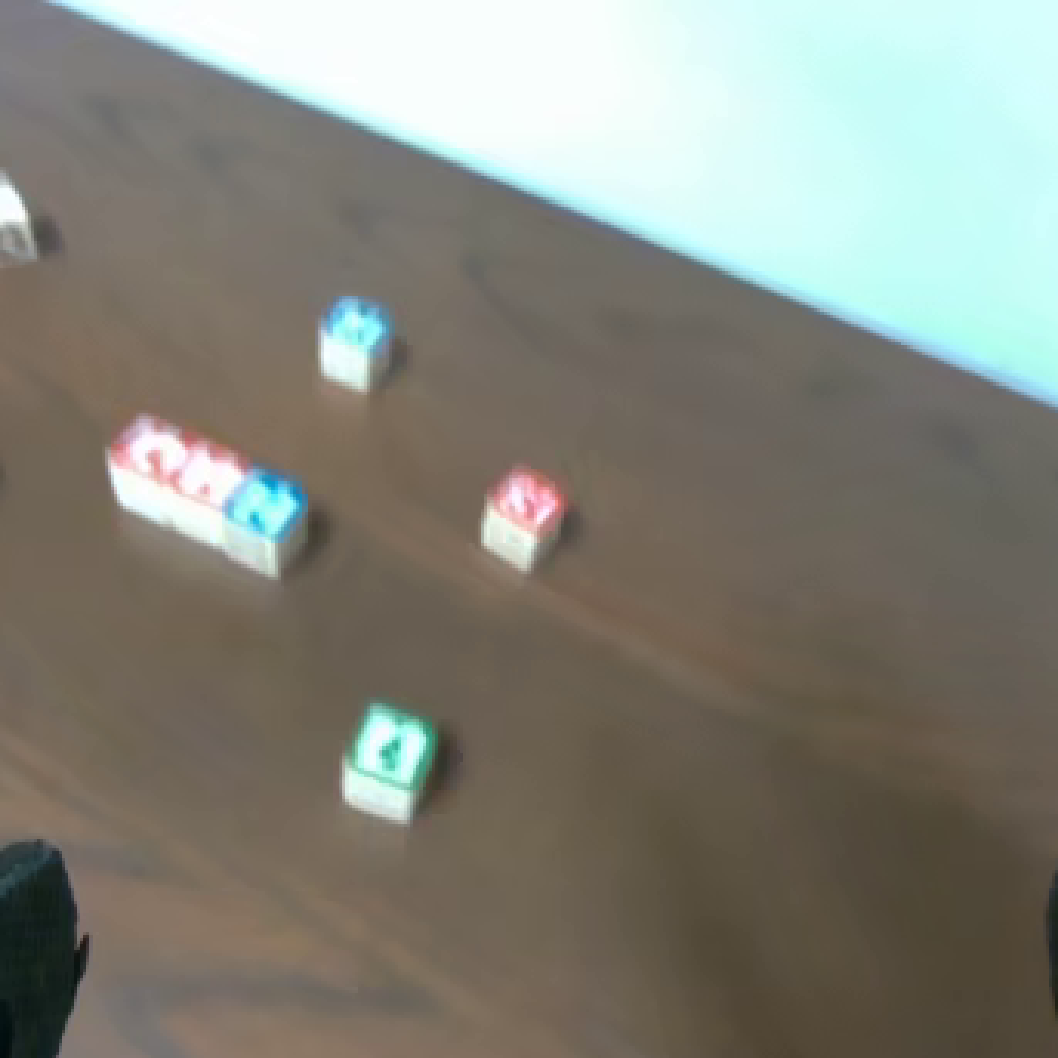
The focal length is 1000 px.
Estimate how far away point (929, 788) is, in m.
0.476
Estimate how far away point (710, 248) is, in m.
0.725
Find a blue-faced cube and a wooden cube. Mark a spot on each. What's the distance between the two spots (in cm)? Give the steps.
Blue-faced cube: pixel (359, 337), depth ≈ 55.1 cm
Wooden cube: pixel (525, 504), depth ≈ 49.8 cm
Gap in the image plane ≈ 13.2 cm
Depth gap = 55.1 - 49.8 = 5.3 cm
Straight-line distance = √(gap in the image plane² + depth gap²) = √(13.2² + 5.3²) = 14.2 cm
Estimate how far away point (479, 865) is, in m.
0.411
